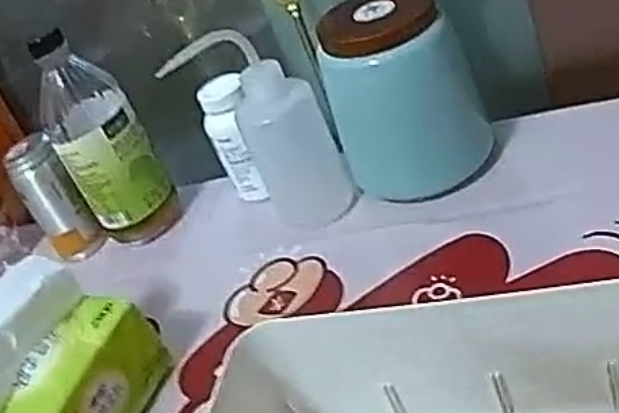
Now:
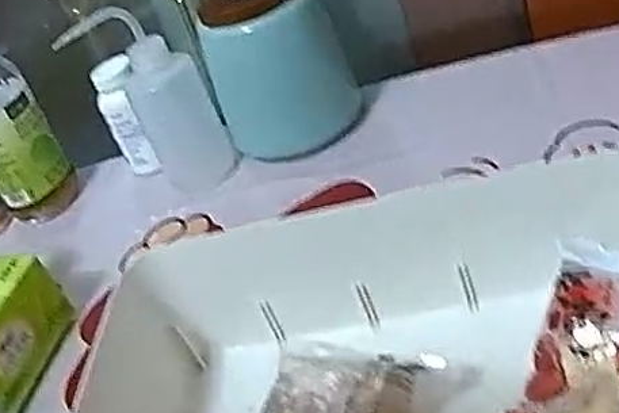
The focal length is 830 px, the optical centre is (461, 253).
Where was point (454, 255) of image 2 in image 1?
[602, 351]
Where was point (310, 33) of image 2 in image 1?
[442, 65]
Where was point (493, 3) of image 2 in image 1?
out of view
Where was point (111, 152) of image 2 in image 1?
[216, 173]
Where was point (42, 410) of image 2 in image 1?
out of view
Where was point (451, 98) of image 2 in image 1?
[591, 143]
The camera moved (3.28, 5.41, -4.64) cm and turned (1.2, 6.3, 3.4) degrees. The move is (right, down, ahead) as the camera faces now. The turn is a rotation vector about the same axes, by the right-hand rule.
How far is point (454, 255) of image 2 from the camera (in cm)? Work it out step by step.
Same point in image 1: (602, 351)
Lens distortion: small
With the camera's turn undone = (602, 351) rotated by (-1.2, -6.3, -3.4) degrees = (516, 362)
Disparity in y = 362 - 255 = 107 px
Pixels from centre = 362 - 253 = 109 px
Depth = (focal length * move down - pixels from centre * move ahead) / disparity = (830 * 5.41 - 109 * (-4.64)) / 107 = (4490.3 - (-505.76)) / 107 = 4996.06 / 107 = 46.7 cm
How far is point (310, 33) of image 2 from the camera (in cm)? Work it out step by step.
Same point in image 1: (442, 65)
Lens distortion: too large to triangulate
Depth: about 60.8 cm
